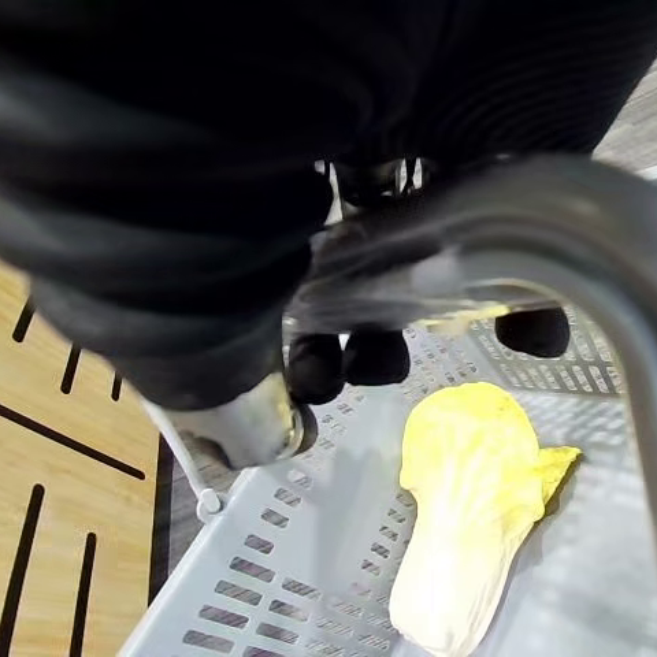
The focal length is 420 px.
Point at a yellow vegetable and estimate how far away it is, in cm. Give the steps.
Pixel: (479, 478)
Edge pixels: (395, 624), (513, 399)
Size in pixels = √((513 - 395)² + (624 - 399)²) = 254 px
Actual size ≈ 16.9 cm
Depth = focal length · actual size / size in pixels = 420 · 16.9 / 254 = 27.9 cm
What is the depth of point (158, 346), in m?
0.06
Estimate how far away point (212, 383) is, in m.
0.07
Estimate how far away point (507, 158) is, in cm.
6.4
